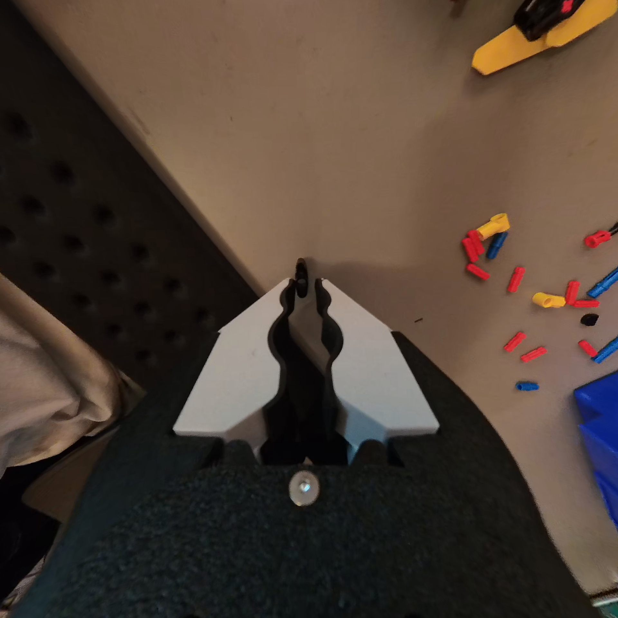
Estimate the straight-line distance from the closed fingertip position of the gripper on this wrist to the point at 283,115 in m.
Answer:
0.084

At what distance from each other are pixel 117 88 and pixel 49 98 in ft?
0.089

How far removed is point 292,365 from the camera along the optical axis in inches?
6.64

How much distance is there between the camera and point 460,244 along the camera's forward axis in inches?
6.07

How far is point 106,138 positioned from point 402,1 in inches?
5.63

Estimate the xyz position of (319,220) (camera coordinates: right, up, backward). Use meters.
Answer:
(0.006, 0.050, -0.147)

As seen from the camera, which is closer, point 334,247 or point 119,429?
point 119,429

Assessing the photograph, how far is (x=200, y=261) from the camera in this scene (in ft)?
0.457

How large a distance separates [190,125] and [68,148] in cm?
5.3

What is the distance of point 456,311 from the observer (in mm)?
172

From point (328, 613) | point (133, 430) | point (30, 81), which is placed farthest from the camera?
point (30, 81)

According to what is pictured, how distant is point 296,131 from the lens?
0.426 ft

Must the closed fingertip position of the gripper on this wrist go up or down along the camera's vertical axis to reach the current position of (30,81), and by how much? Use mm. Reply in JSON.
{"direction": "up", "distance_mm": 77}

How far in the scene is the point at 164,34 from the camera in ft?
0.373

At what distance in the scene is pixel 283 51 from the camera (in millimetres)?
117

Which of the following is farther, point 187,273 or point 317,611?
point 187,273

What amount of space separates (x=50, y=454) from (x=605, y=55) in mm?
500

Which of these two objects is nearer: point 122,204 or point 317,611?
point 317,611

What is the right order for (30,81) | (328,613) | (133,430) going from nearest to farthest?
(328,613), (133,430), (30,81)

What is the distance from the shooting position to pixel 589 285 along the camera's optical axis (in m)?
0.166

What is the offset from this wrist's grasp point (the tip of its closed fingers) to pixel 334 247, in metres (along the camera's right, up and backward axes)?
(0.016, 0.022, -0.001)

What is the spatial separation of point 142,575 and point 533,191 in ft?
0.688

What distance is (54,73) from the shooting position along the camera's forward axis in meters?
0.109

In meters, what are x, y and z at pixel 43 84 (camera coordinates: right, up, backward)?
(-0.109, 0.092, -0.107)

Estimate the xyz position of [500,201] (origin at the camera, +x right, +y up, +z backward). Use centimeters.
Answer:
(10.7, 6.0, -14.5)

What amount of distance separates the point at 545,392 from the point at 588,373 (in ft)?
0.104

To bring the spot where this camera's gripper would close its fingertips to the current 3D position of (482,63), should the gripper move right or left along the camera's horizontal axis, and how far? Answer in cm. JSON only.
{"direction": "right", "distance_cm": 7.8}
